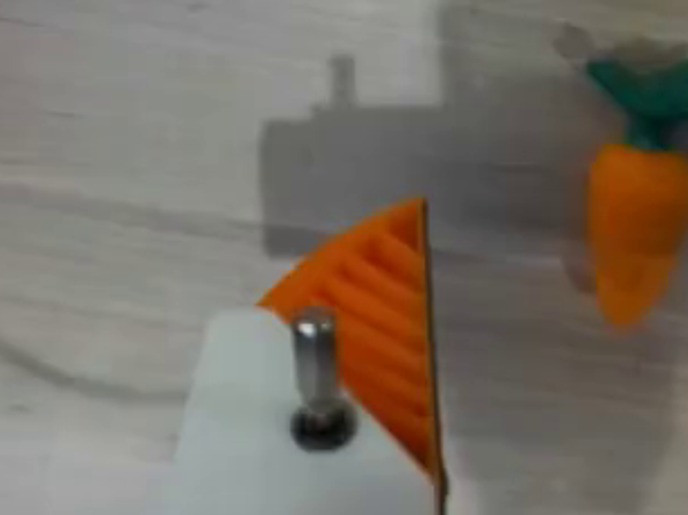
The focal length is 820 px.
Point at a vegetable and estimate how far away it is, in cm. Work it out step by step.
Location: (646, 190)
Endpoints: (660, 70), (663, 288)
Size in the image = √((663 - 660)² + (288 - 70)²) = 218 px
True size ≈ 5.9 cm
Depth = focal length · true size / size in the image = 820 · 5.9 / 218 = 22.2 cm
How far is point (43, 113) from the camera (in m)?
0.224
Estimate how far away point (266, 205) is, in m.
0.234
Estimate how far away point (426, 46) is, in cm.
21.8
